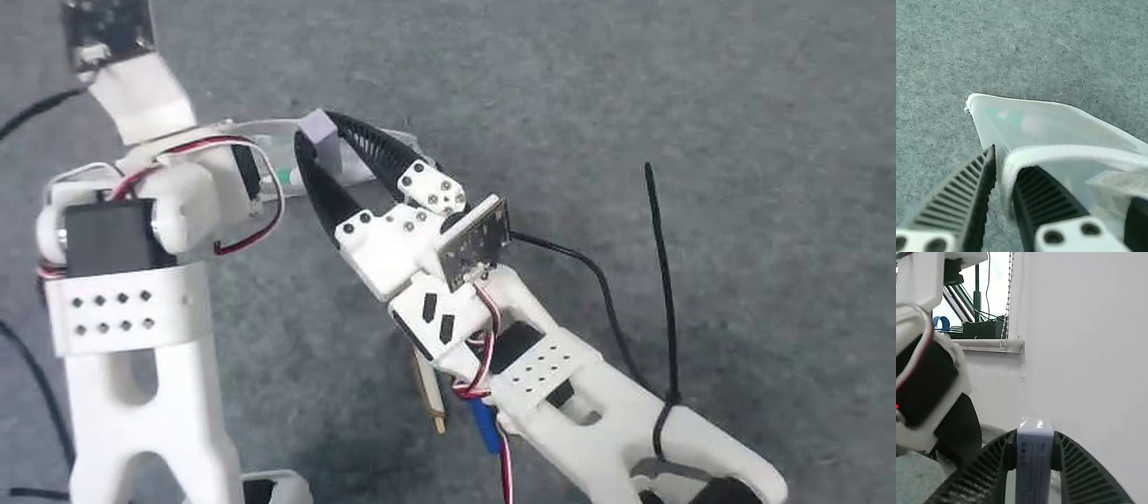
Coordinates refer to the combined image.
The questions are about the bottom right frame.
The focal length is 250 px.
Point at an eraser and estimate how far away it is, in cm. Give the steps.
Location: (1034, 474)
Opposite edges: (1016, 469), (1050, 470)
Size in pixels = √((1050 - 1016)² + (470 - 469)²) = 34 px
Real size ≈ 1.7 cm
Depth = focal length × real size / size in pixels = 250 × 1.7 / 34 = 12.5 cm
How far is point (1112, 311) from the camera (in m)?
0.453
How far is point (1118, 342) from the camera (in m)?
0.446
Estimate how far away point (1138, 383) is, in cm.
42.4
